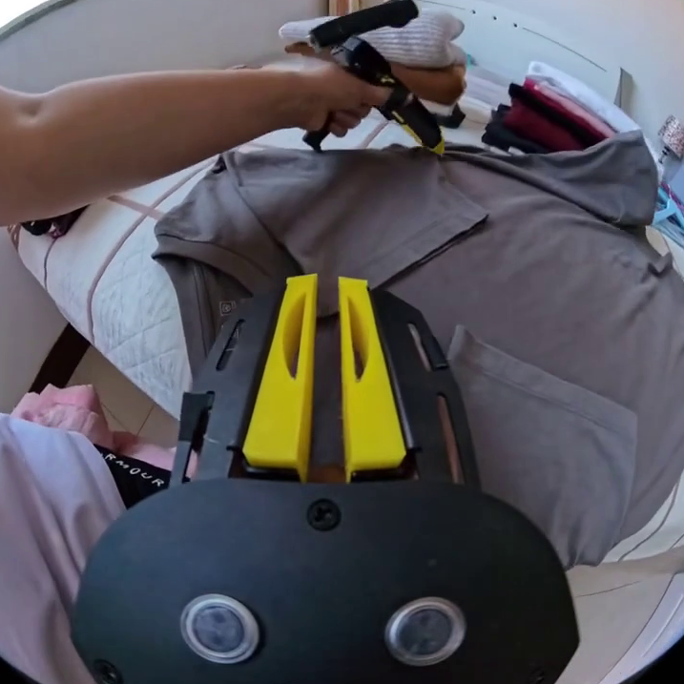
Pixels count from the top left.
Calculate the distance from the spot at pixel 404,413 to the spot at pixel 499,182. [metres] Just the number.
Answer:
0.372
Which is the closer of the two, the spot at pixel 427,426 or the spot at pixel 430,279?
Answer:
spot at pixel 427,426
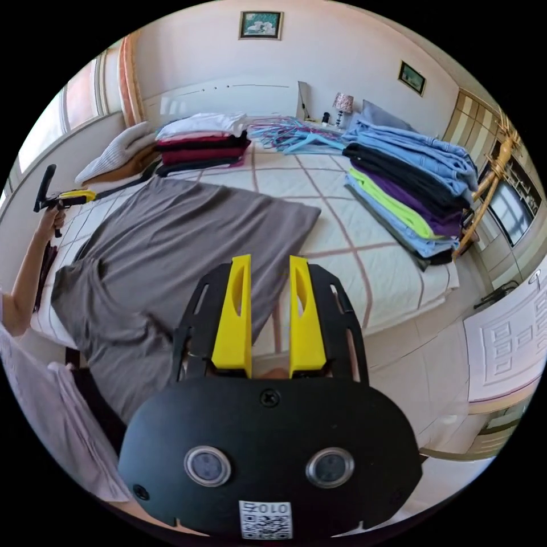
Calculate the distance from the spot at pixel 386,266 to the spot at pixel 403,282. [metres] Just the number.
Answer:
0.054
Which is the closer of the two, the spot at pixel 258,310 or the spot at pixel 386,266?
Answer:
spot at pixel 258,310
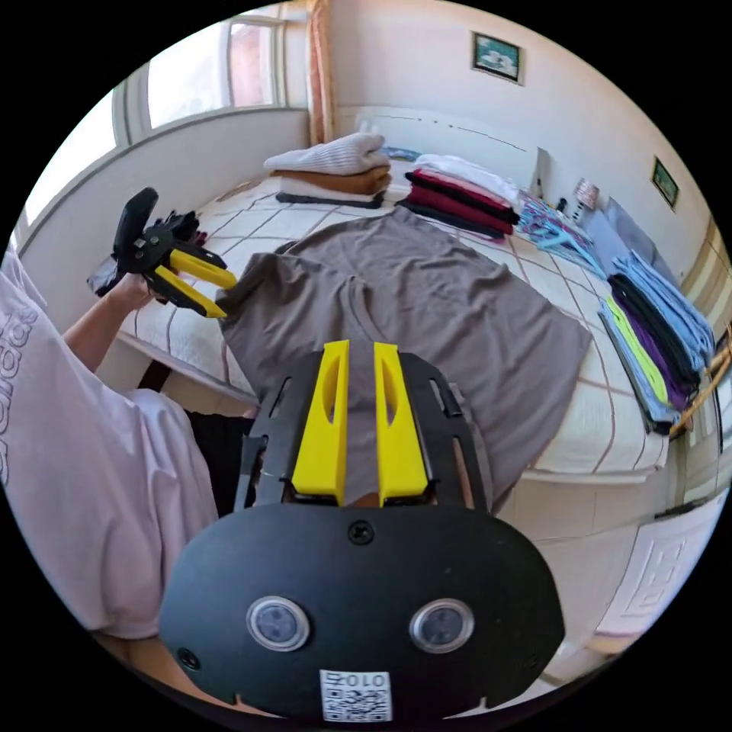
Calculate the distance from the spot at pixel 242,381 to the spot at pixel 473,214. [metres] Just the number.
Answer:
0.664
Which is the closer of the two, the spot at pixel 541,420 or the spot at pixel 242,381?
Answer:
spot at pixel 541,420
